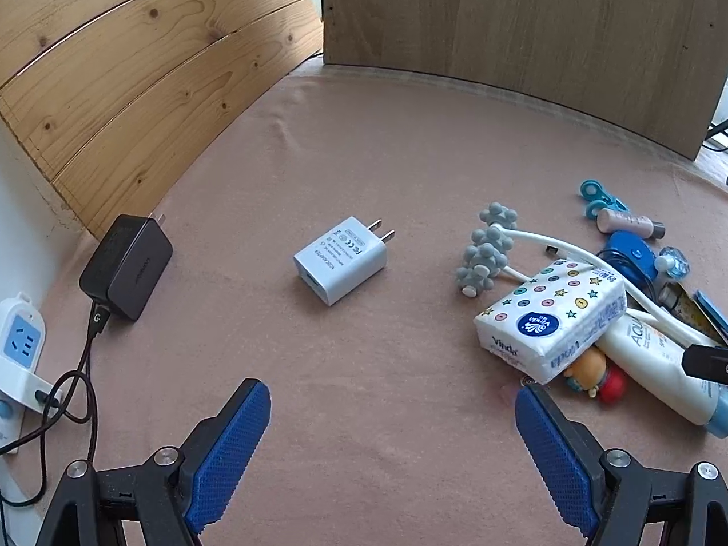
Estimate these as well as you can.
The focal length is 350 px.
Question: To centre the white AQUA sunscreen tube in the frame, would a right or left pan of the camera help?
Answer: Right.

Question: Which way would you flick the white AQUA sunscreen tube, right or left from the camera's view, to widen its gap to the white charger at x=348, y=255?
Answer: Right.

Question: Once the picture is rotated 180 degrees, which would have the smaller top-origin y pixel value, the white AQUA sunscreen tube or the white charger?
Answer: The white AQUA sunscreen tube.

